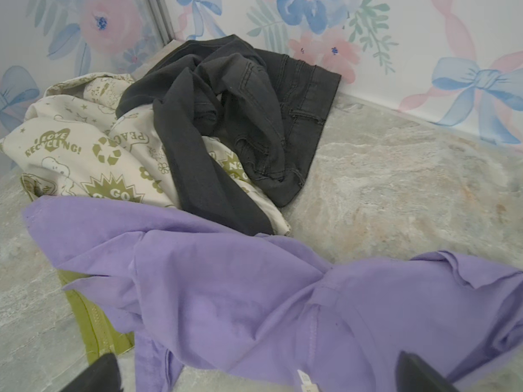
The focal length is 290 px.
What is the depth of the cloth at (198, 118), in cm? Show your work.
Real span ≈ 30.2 cm
Edges: (125, 91), (311, 161)
Apparent span = √((311 − 125)² + (161 − 91)²) = 199 px
Depth = focal length × real span / apparent span = 290 × 30.2 / 199 = 44.0 cm
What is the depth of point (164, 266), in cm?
24.7
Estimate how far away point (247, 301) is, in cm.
29.6
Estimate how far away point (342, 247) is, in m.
0.387
